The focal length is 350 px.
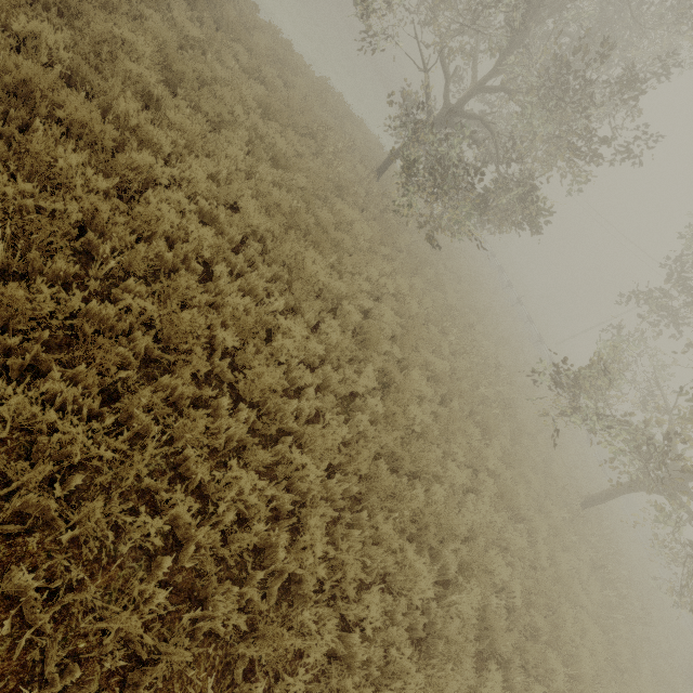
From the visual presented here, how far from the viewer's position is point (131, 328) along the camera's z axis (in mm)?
4184

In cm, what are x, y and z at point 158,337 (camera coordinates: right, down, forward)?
(-231, -11, 425)

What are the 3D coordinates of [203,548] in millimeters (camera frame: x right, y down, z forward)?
(-1414, 1990, 3414)

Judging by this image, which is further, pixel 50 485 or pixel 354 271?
pixel 354 271

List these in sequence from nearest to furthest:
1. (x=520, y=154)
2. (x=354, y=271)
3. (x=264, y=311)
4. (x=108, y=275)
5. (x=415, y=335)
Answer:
(x=108, y=275) → (x=264, y=311) → (x=354, y=271) → (x=415, y=335) → (x=520, y=154)

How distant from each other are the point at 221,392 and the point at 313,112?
44.0 feet

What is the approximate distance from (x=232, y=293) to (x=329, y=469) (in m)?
3.09

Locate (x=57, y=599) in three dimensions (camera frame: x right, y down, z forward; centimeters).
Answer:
(-225, 197, 270)

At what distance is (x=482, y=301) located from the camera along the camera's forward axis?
20219 millimetres

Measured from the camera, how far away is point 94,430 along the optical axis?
3.12 metres

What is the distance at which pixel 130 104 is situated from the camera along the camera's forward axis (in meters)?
5.29

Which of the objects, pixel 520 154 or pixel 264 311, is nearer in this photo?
pixel 264 311

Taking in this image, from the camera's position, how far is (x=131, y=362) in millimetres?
3895

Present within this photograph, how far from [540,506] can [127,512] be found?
12.1 meters

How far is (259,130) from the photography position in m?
9.54

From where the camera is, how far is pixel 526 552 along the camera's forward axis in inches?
326

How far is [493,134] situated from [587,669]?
15167 millimetres

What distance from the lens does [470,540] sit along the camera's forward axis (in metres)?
7.29

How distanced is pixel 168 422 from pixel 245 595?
6.35ft

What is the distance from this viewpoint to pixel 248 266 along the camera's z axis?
6.50 m

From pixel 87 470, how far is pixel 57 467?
0.46 metres

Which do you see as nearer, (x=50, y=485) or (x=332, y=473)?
(x=50, y=485)

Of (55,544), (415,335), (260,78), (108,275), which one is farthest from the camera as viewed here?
(260,78)
